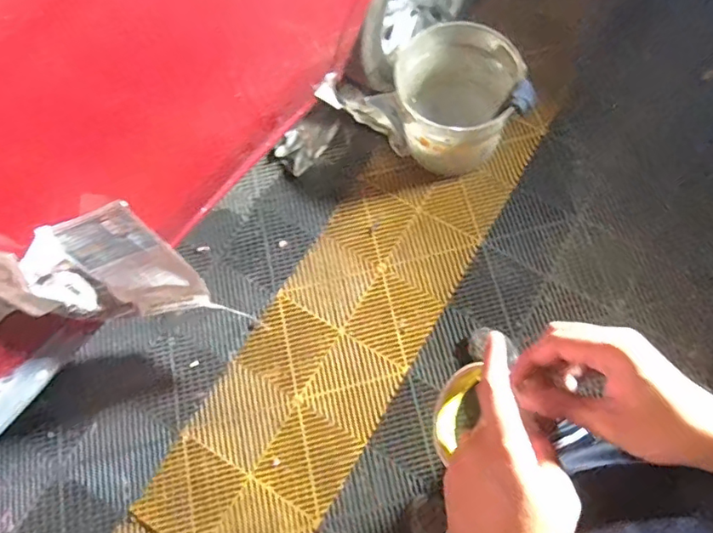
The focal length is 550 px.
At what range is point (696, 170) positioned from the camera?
126.6 cm

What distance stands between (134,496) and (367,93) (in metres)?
1.11

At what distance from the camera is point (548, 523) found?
33.3cm

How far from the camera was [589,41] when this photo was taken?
1.35 m

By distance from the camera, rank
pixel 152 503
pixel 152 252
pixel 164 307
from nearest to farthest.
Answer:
pixel 152 252, pixel 164 307, pixel 152 503

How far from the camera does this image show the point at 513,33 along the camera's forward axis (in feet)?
4.91

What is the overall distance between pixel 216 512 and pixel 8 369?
0.53 meters

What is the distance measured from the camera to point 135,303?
1.03m

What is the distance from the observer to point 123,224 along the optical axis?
2.852ft

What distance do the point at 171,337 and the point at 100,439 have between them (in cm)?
27.0

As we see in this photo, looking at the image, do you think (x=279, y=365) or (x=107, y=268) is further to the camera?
(x=279, y=365)

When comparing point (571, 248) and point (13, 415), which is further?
point (571, 248)

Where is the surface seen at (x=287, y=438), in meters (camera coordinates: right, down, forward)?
(-0.158, 0.398, 1.342)

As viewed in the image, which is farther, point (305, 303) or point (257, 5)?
point (305, 303)

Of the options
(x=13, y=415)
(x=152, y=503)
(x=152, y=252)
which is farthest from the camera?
(x=152, y=503)

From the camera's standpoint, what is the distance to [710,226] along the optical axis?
4.197 feet

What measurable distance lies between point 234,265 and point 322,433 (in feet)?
1.56

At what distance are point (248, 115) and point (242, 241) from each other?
46.3cm

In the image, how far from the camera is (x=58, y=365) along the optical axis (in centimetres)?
116.3

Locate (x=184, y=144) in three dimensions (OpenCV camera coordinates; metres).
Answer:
(-0.323, -0.232, 1.068)

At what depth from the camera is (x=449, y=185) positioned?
58.12 inches

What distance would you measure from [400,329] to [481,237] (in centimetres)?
32.3

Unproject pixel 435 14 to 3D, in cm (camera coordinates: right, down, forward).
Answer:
(21.4, -68.8, 145.4)
